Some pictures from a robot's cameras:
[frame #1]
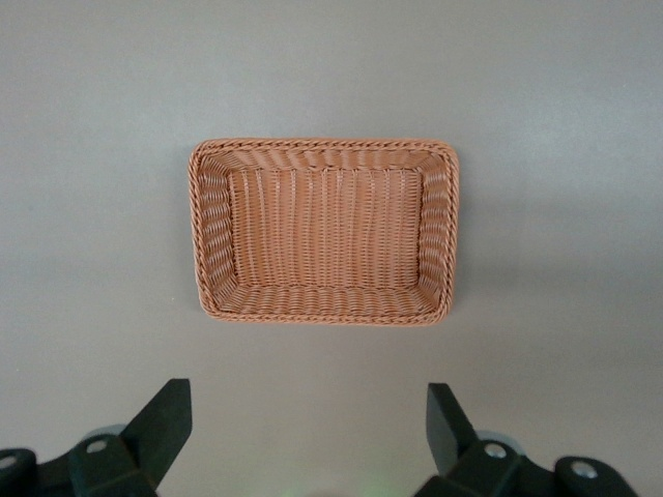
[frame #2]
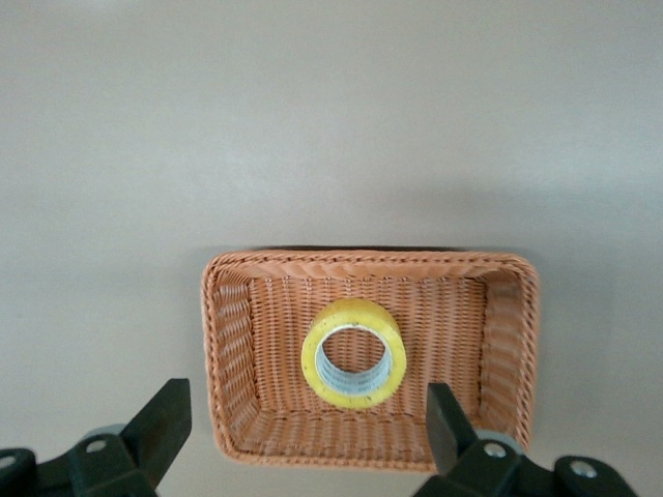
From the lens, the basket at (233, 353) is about 46.2 centimetres away.
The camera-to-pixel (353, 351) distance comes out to 48.7 centimetres.
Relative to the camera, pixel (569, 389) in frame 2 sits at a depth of 47.7 centimetres.
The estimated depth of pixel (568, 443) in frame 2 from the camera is 48.8 centimetres.
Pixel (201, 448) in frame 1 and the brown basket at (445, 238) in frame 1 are 53.5 centimetres apart.
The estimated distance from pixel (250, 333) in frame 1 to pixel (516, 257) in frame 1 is 41.9 centimetres.
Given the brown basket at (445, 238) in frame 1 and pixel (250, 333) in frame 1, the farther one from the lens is pixel (250, 333) in frame 1.
